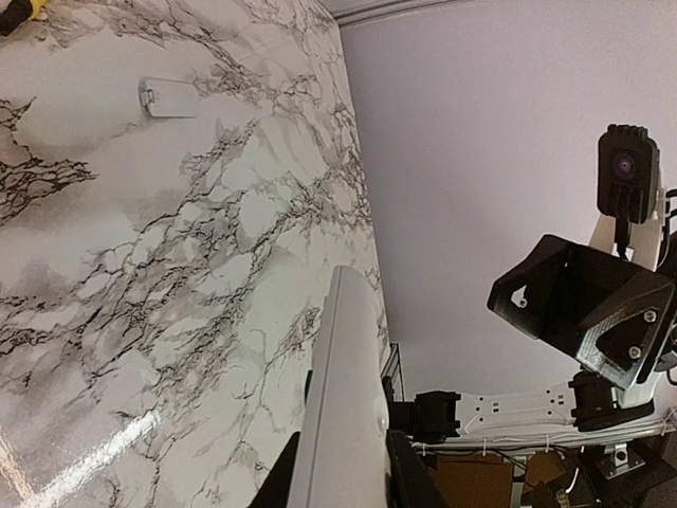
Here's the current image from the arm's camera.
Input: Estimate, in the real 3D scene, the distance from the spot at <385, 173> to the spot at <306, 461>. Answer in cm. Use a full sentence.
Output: As the crow flies, the spot at <385, 173> to the spot at <306, 461> is 67.4 cm.
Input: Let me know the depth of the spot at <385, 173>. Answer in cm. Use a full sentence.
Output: In camera coordinates, the spot at <385, 173> has a depth of 69.3 cm.
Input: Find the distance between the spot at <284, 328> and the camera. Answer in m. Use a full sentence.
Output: The spot at <284, 328> lies at roughly 0.349 m from the camera.
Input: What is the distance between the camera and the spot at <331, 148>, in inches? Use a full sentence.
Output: The estimated depth of the spot at <331, 148> from the camera is 20.4 in.
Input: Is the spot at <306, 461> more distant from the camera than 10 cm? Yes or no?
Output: No.
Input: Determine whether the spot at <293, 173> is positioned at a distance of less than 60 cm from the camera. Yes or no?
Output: Yes.
